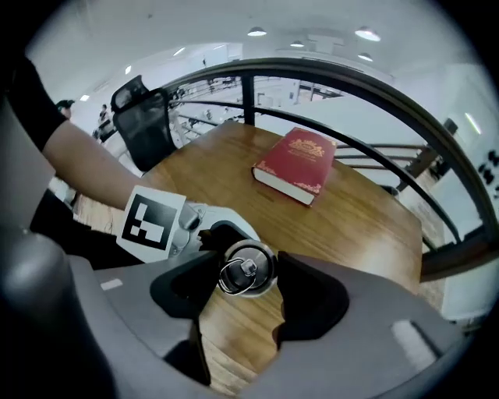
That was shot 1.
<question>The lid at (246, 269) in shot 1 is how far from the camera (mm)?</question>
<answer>About 86 millimetres from the camera.</answer>
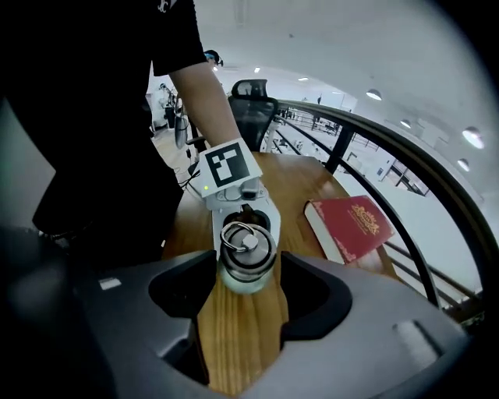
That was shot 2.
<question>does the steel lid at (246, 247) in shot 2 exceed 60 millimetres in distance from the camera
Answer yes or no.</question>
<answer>Yes</answer>
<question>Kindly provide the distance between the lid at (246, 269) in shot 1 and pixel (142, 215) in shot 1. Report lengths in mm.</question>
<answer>Around 121 millimetres, point to point.</answer>
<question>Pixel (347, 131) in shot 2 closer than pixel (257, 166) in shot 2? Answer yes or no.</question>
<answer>No</answer>
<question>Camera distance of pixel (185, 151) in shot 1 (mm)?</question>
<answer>436 millimetres from the camera.</answer>
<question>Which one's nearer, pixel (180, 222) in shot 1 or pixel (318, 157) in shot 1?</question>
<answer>It looks like pixel (180, 222) in shot 1 is nearer.</answer>
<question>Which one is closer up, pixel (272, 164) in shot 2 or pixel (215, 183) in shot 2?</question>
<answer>The closer one is pixel (215, 183) in shot 2.</answer>
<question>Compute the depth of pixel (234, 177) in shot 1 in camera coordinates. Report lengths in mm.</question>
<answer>That's 335 millimetres.</answer>
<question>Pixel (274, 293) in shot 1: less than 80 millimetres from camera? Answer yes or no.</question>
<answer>No</answer>
